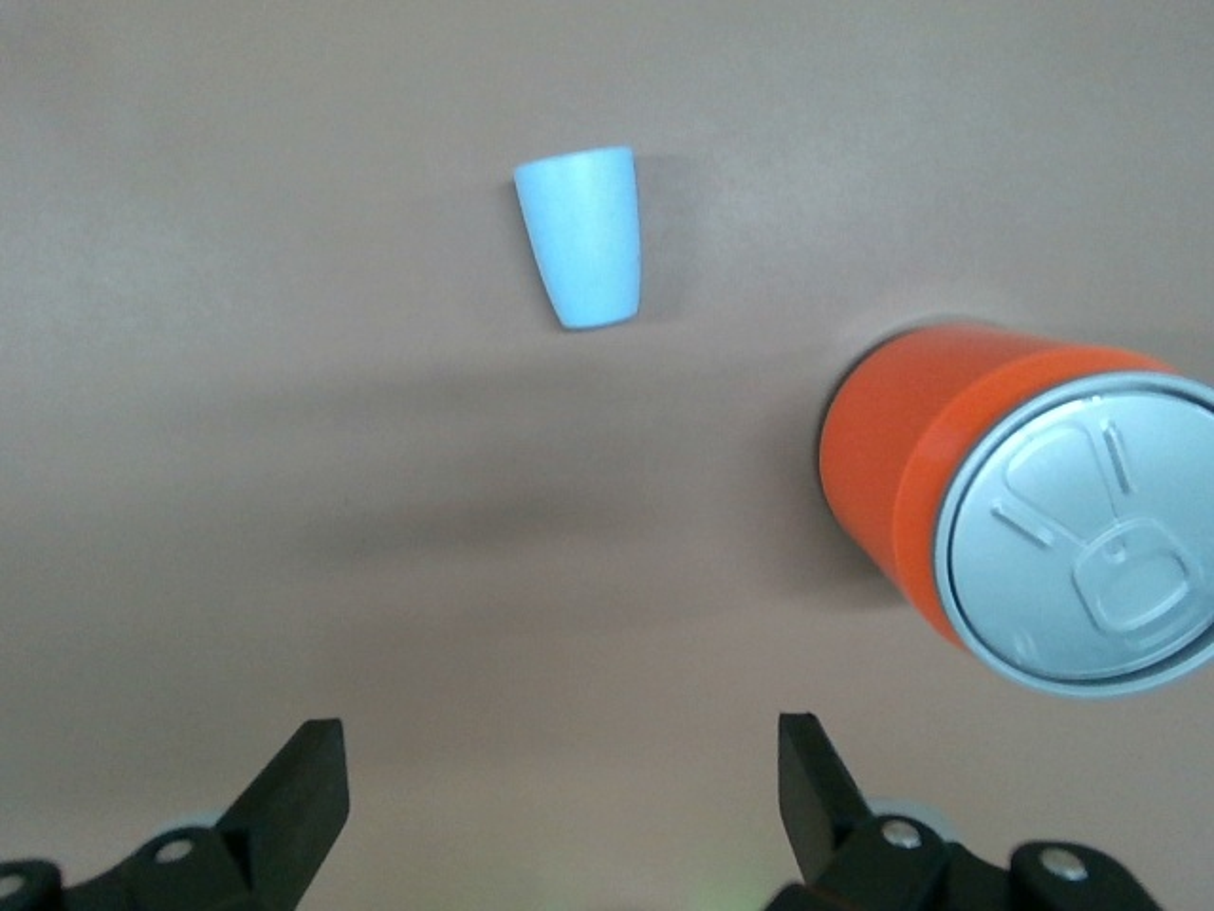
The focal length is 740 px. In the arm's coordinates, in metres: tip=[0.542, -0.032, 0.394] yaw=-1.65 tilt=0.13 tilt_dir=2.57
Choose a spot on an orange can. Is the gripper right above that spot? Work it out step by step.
Orange can: at (1017, 475)
Where the gripper would land: (625, 415)
Gap right in the image ~ 0.192 m
Gap up in the image ~ 0.006 m, ignoring height (the point only appears below the landing spot because of the viewpoint)
Image right, in the arm's axes = (cos(yaw), sin(yaw)) = (cos(-1.65), sin(-1.65)) = (-0.079, -0.997)
Image up, in the arm's axes = (-sin(yaw), cos(yaw)) = (0.997, -0.079)
Move = gap right * image right + gap up * image up = 0.192 * (-0.079, -0.997) + 0.006 * (0.997, -0.079) = (-0.009, -0.192) m
Target = tip + move = (0.542, -0.032) + (-0.009, -0.192) = (0.533, -0.224) m
Length of the move = sqrt((-0.009)**2 + (-0.192)**2) = 0.192 m
Lined up (within 0.02 m)? 0.192 >= 0.02, so no
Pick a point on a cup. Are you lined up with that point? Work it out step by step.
Cup: at (579, 194)
Where the gripper would land: (625, 415)
Gap right in the image ~ -0.025 m
Gap up in the image ~ 0.149 m
Image right, in the arm's axes = (cos(yaw), sin(yaw)) = (cos(-1.65), sin(-1.65)) = (-0.079, -0.997)
Image up, in the arm's axes = (-sin(yaw), cos(yaw)) = (0.997, -0.079)
Move = gap right * image right + gap up * image up = -0.025 * (-0.079, -0.997) + 0.149 * (0.997, -0.079) = (0.151, 0.013) m
Target = tip + move = (0.542, -0.032) + (0.151, 0.013) = (0.693, -0.019) m
Length of the move = sqrt(0.151**2 + 0.013**2) = 0.152 m
Lined up (within 0.02 m)? 0.152 >= 0.02, so no
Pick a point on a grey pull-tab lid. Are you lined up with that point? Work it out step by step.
Grey pull-tab lid: at (1076, 517)
Where the gripper would land: (625, 415)
Gap right in the image ~ 0.222 m
Gap up in the image ~ -0.014 m
Image right, in the arm's axes = (cos(yaw), sin(yaw)) = (cos(-1.65), sin(-1.65)) = (-0.079, -0.997)
Image up, in the arm's axes = (-sin(yaw), cos(yaw)) = (0.997, -0.079)
Move = gap right * image right + gap up * image up = 0.222 * (-0.079, -0.997) + (-0.014) * (0.997, -0.079) = (-0.031, -0.220) m
Target = tip + move = (0.542, -0.032) + (-0.031, -0.220) = (0.511, -0.252) m
Length of the move = sqrt((-0.031)**2 + (-0.220)**2) = 0.222 m
Lined up (within 0.02 m)? 0.222 >= 0.02, so no
